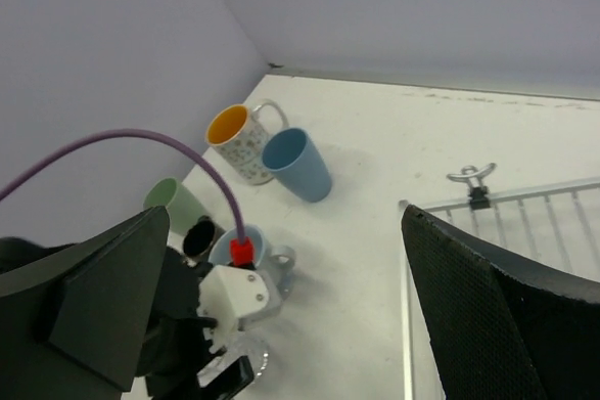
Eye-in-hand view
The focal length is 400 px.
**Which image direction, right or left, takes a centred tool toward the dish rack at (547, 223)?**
right

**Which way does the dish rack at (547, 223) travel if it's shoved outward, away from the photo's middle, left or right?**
right

